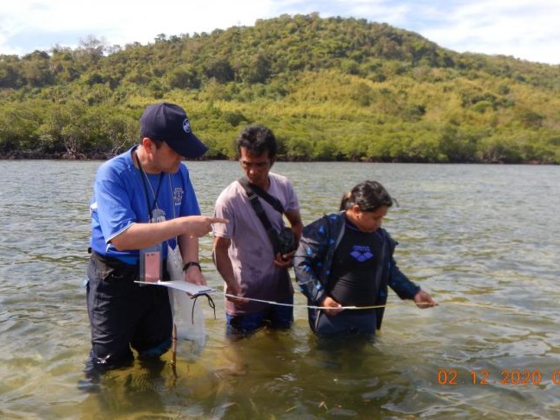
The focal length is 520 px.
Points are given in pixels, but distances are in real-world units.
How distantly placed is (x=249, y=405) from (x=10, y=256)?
8519 millimetres

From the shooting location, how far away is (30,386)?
484 centimetres

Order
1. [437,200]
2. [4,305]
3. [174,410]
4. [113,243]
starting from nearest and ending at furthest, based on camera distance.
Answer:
[113,243]
[174,410]
[4,305]
[437,200]

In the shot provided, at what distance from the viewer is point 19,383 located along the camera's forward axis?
4.91 m

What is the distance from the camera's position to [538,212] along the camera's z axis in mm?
21623

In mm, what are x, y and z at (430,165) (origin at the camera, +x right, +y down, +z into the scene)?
(21828, -6532, 77247)

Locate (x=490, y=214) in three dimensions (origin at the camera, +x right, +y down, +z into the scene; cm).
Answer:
(811, 17, 2055)

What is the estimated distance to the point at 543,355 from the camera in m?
5.93

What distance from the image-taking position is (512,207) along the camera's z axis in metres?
23.5

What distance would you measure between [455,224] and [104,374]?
14874 mm

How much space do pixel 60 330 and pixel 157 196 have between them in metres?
3.64

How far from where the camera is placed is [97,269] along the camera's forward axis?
3769mm

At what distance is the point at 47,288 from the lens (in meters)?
8.55

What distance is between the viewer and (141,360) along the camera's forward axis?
174 inches

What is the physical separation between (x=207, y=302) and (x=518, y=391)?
4620mm

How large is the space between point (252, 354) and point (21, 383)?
2.25 meters

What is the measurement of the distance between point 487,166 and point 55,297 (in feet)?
245

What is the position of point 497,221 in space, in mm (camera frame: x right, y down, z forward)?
(7524, 389, 18465)

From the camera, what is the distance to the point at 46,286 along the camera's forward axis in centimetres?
865

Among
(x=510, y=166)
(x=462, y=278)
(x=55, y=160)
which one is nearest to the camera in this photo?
(x=462, y=278)

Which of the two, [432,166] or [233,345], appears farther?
[432,166]

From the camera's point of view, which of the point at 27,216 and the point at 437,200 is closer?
the point at 27,216

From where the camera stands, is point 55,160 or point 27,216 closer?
point 27,216
